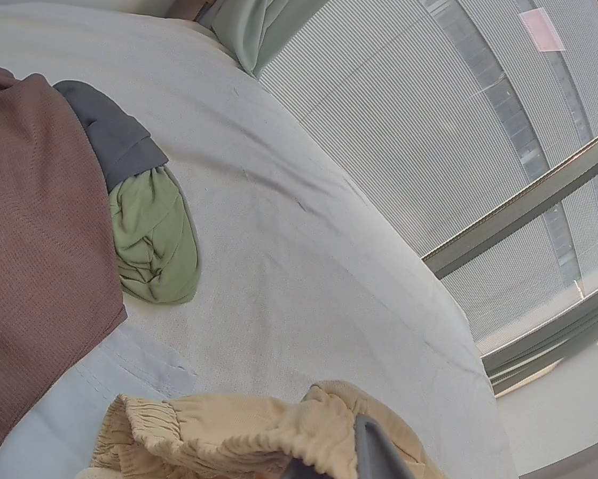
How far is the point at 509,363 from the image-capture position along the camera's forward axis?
147.8cm

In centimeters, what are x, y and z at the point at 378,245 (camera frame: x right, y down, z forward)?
(25.1, 1.7, 85.8)

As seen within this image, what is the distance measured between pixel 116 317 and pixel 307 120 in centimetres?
116.5

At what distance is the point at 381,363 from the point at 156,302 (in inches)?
14.81

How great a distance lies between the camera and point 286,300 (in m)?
0.372

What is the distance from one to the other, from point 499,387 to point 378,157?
1.834 meters

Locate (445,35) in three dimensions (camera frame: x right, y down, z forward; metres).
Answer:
(0.571, -0.882, 0.928)

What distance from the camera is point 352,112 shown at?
1.154 metres

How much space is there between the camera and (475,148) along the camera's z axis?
115.0 centimetres

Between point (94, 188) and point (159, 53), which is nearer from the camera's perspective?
point (94, 188)

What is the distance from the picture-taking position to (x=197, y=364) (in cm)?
22.9

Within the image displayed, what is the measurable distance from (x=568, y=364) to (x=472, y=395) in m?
1.411

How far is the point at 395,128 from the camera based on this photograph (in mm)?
1164

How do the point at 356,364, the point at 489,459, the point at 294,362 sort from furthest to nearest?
1. the point at 489,459
2. the point at 356,364
3. the point at 294,362

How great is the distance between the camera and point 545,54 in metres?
0.847

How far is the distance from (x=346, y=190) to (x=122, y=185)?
81.5cm

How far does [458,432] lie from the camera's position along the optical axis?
0.475 m

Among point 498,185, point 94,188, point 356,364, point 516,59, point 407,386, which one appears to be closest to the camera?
point 94,188

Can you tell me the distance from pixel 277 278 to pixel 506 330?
78.79 inches

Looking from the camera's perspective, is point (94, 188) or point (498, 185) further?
point (498, 185)

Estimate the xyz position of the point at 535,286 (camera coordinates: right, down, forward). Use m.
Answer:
(1.499, 0.264, 1.360)

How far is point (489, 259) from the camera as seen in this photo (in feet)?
4.300
